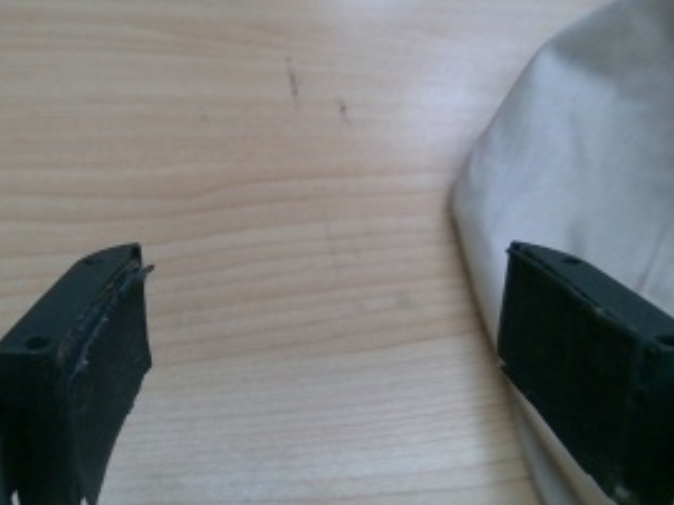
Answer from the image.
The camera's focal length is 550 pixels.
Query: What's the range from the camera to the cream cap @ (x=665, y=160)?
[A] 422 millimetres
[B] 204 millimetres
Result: [B]
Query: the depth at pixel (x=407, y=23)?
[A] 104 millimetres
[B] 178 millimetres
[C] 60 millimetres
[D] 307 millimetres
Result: [D]
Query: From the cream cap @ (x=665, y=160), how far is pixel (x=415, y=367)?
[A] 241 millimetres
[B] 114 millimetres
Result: [B]
